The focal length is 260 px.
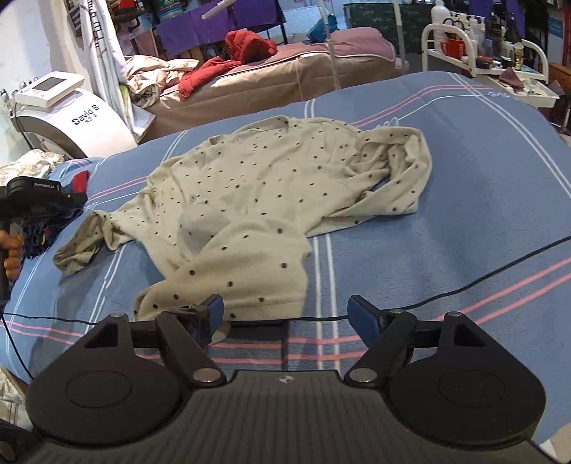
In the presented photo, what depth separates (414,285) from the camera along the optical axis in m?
0.21

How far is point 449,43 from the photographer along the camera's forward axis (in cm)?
66.0

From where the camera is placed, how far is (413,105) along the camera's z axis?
36.3 cm

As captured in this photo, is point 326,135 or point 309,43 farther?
point 309,43

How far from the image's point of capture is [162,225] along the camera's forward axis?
36.8cm

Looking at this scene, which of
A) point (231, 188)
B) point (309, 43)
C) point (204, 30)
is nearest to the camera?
point (231, 188)

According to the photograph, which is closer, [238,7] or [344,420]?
[344,420]

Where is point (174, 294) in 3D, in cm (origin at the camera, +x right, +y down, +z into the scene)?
(-8.1, 4.5, 17.8)

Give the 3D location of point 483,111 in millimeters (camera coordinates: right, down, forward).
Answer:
(290, -177, 284)

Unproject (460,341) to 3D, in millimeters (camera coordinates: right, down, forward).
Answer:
(59, 37, 70)

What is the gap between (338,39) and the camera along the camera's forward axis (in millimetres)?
1039

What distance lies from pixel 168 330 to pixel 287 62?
1.22 metres

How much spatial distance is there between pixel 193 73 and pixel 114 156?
77.2 centimetres

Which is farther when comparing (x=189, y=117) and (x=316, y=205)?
(x=189, y=117)

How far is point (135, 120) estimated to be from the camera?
1.13 metres

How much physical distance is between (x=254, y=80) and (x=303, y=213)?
1.02 m

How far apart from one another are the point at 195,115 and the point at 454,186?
123.6cm

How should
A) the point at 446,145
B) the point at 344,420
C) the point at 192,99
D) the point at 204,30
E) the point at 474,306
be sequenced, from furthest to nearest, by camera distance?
1. the point at 204,30
2. the point at 192,99
3. the point at 446,145
4. the point at 474,306
5. the point at 344,420

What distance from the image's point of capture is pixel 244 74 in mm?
1054

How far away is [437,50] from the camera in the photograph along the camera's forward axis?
29.01 inches

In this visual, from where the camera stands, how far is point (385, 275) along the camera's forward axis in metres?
0.23

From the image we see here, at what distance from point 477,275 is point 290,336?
0.17 meters

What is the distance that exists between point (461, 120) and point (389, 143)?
12.5 cm
